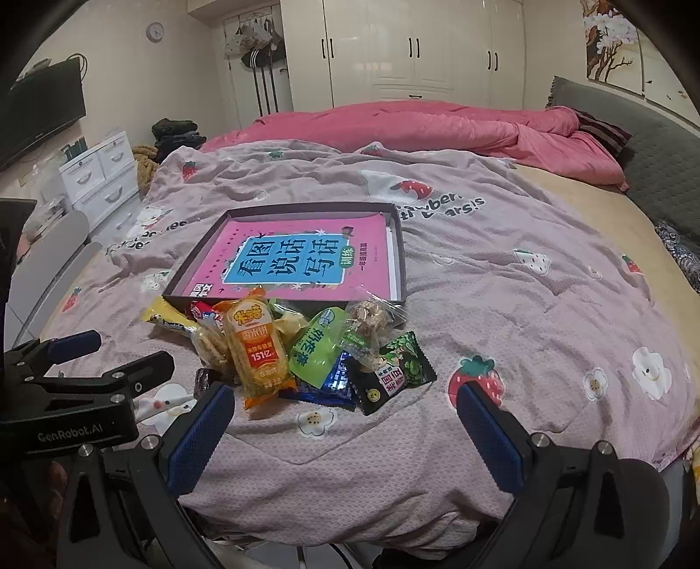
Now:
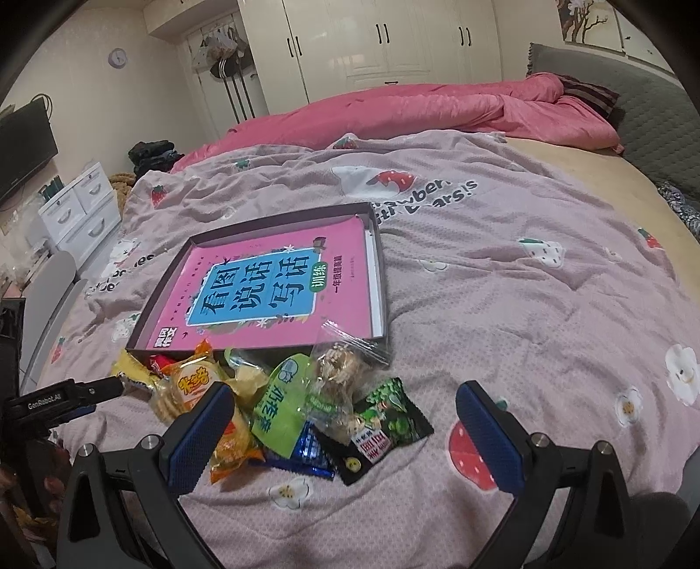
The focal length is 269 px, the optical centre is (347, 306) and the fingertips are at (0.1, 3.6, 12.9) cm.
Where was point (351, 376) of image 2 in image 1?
[380, 321]
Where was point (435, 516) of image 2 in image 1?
[438, 443]
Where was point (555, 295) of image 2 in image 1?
[538, 293]
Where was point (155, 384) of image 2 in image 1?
[193, 326]
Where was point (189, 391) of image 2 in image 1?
[243, 323]
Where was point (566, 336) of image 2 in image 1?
[544, 323]
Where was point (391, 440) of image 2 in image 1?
[405, 379]
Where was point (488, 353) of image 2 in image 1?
[480, 325]
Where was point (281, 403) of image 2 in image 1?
[318, 343]
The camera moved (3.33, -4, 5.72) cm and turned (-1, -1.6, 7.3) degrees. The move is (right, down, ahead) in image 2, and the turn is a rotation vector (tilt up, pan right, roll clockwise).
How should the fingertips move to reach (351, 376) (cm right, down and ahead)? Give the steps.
Match in image 1: (380, 321)
Lens distortion: small
Without the rotation = (380, 321) rotated by (1, 1.6, -7.3) degrees = (389, 312)
Parallax in y = 312 − 376 = -64 px
Pixels from centre = 312 − 306 = 6 px
Depth = (focal length × move down − pixels from centre × move ahead) / parallax = (269 × (-4) − 6 × 5.72) / (-64) = (-1076 − 34.32) / (-64) = -1110.32 / (-64) = 17.3 cm
Right of the camera = (x − centre x) × depth / focal length = (351 − 347) × 17.3 / 269 = 0.3 cm
Down from the camera = (y − centre y) × depth / focal length = (376 − 306) × 17.3 / 269 = 4.5 cm
From the fingertips = (right, down, depth) − fingertips = (0.3, 4.5, 17.3) − (0.1, 3.6, 12.9) = (0.2, 0.9, 4.4) cm
If I closed now, would that point be between the fingertips? no
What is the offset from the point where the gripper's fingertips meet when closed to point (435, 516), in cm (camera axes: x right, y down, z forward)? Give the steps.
Match in image 1: (438, 443)
Lens distortion: too large to triangulate
Depth by eye ≈ 12.6 cm
Right of the camera ≈ 5.7 cm
Down from the camera ≈ 13.5 cm
From the fingertips = (right, down, depth) − fingertips = (5.7, 13.5, 12.6) − (0.1, 3.6, 12.9) = (5.6, 9.9, -0.3) cm
If I closed now, would that point be between the fingertips? no
